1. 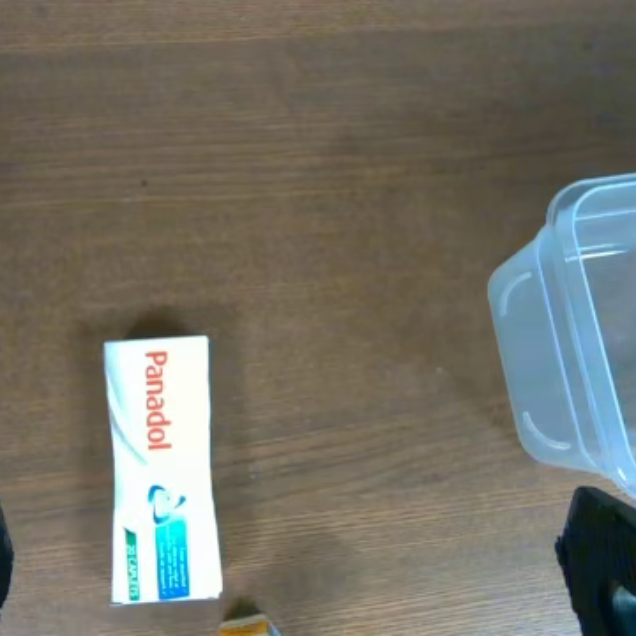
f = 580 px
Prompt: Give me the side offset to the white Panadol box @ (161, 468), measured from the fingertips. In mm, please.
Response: 60 mm left

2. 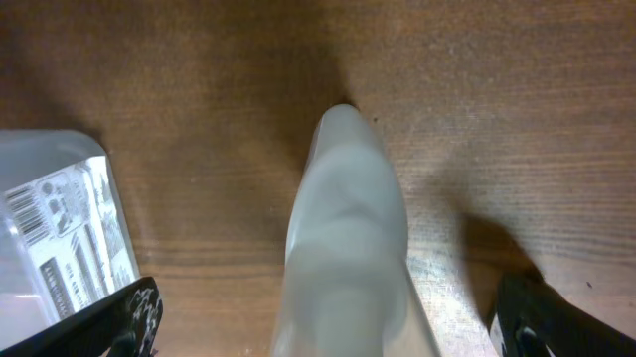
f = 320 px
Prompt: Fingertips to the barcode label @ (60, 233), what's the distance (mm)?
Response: Approx. 121 mm

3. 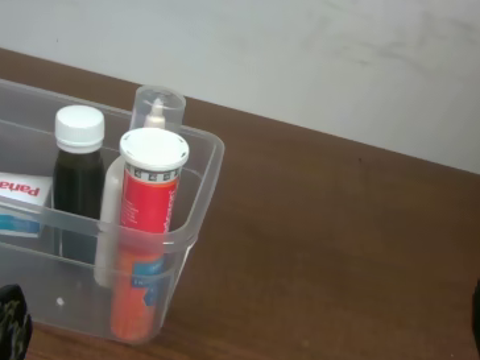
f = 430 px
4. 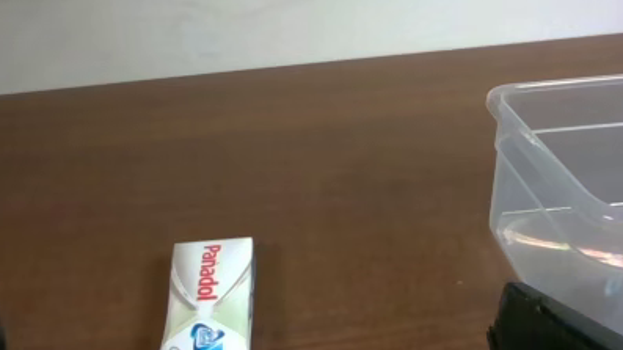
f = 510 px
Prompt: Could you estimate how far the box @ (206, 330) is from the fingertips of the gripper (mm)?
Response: Approx. 178 mm

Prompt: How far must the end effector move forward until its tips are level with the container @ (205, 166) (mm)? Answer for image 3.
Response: Approx. 212 mm

